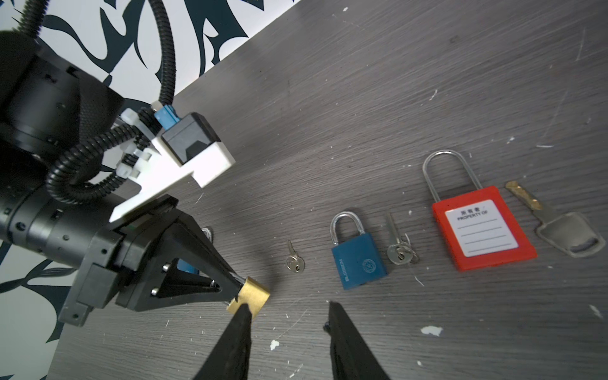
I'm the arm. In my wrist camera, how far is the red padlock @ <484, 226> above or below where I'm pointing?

That's 7 mm up, gripper frame.

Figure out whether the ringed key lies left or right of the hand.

That's right.

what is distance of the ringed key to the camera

I'd estimate 174 mm.

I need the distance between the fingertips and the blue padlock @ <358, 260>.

Distance is 101 mm.

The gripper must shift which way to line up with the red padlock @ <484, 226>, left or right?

Pretty sure it's right.

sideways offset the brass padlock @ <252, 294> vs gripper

34 mm to the left to line up with the brass padlock @ <252, 294>.

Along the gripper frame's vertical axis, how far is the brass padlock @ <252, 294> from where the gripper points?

The TCP, moving up or down in the gripper's frame to center on the brass padlock @ <252, 294>, needs to go 80 mm down.

